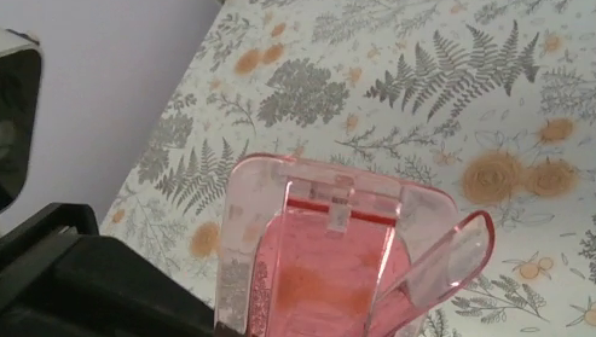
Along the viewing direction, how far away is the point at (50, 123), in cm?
Maybe 66.4 centimetres.
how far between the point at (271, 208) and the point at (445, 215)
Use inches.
Best guess: 1.3 inches.
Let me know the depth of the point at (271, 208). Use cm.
9.8 centimetres, roughly.
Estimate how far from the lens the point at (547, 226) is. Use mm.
About 343 millimetres.
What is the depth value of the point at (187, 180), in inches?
That's 23.8 inches.
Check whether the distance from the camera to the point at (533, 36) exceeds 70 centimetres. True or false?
False.
